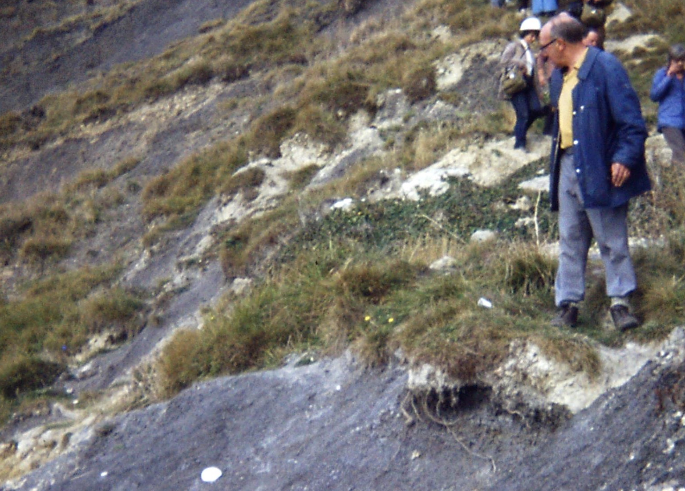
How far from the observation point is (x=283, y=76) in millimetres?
19813

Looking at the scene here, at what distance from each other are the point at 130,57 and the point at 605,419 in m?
27.5

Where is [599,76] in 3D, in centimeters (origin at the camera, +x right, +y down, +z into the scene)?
(136, -90, 452)

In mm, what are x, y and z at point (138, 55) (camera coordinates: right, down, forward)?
(-6925, -6457, 29005)

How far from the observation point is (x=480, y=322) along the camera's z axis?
5.08m

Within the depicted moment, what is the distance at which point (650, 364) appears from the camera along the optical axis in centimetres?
411

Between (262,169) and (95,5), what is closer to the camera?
(262,169)

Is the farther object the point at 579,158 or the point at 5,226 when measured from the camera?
the point at 5,226

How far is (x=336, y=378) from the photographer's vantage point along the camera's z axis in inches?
236

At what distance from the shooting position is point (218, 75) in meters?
21.8

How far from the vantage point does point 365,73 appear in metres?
16.0

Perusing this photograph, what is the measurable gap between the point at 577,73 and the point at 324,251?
3.73m

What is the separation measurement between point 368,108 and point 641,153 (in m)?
10.2

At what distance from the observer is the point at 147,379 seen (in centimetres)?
771

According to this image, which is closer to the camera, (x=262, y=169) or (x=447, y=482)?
(x=447, y=482)

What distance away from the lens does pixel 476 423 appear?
15.6ft

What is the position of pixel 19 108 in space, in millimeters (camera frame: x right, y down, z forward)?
(-10695, -4529, 28259)

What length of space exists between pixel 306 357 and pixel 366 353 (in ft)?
2.76

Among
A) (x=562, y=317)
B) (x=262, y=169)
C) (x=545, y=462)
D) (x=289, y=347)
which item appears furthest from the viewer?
(x=262, y=169)

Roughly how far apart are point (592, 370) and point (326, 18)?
64.5 ft

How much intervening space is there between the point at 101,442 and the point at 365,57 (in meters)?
11.6

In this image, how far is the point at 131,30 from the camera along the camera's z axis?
1214 inches

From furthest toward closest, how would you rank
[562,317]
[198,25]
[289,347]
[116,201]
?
[198,25] > [116,201] > [289,347] > [562,317]
